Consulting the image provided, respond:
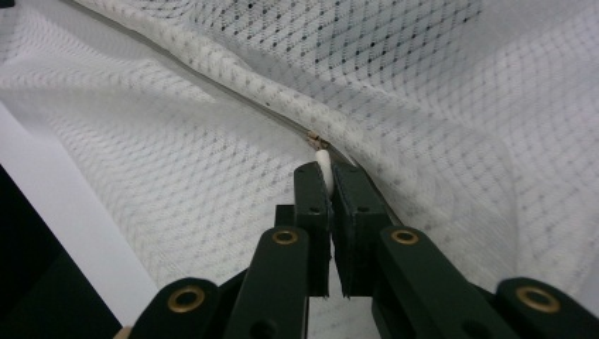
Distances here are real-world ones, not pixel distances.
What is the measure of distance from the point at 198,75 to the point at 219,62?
31mm

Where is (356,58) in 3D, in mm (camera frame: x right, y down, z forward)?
(29, -56, 155)

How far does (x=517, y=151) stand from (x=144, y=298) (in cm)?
18.5

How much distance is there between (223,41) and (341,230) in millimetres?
111

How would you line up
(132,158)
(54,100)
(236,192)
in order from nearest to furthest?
(236,192) < (132,158) < (54,100)

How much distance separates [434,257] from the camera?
6.2 cm

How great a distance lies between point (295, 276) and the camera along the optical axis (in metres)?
0.06

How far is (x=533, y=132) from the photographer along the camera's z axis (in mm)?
146

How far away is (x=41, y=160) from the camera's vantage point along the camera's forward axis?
186 mm

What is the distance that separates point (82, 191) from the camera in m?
0.17

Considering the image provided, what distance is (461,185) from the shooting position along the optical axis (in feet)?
0.37

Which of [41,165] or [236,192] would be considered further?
[41,165]

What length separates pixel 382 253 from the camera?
0.07 metres

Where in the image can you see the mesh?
(438, 85)

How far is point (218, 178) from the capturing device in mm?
145

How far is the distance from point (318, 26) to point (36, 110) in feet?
0.62

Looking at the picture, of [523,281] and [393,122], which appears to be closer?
[523,281]

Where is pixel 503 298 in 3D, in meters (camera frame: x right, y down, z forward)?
(0.037, 0.023, 0.055)
